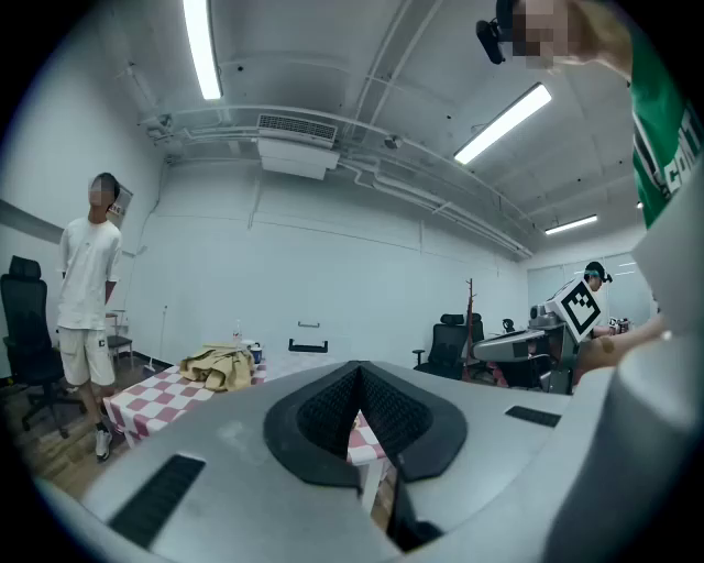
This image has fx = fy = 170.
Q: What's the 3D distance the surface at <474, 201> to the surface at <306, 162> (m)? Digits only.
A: 3.29
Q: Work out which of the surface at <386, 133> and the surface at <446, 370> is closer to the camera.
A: surface at <386, 133>
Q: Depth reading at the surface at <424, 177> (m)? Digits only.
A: 2.56
